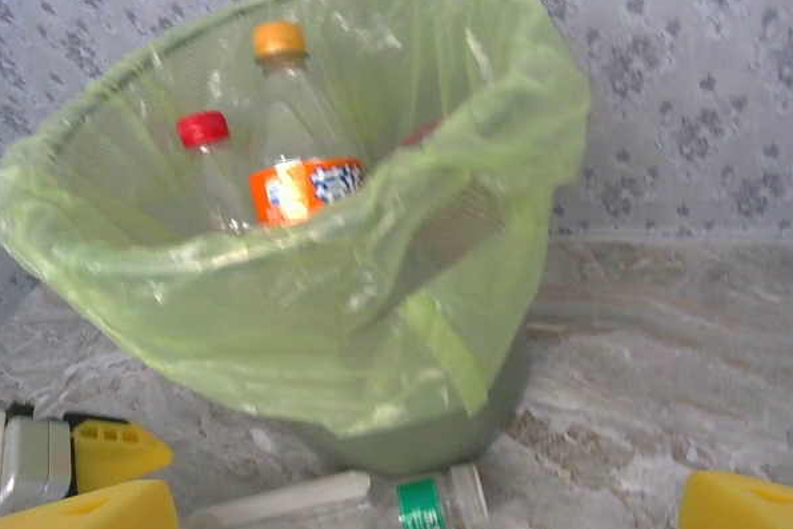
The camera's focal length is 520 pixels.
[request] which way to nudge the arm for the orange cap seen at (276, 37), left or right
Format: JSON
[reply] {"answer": "left"}
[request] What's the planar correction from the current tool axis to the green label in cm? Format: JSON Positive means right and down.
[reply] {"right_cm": 0.0, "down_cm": 19.7}
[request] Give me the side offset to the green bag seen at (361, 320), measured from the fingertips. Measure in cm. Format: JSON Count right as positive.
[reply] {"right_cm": -2.4}
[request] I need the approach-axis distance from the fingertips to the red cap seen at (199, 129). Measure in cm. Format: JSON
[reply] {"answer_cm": 28.5}
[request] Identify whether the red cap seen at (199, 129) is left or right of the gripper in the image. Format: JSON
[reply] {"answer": "left"}
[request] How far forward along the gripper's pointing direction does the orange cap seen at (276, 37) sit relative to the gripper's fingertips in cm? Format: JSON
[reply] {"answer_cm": 26.8}
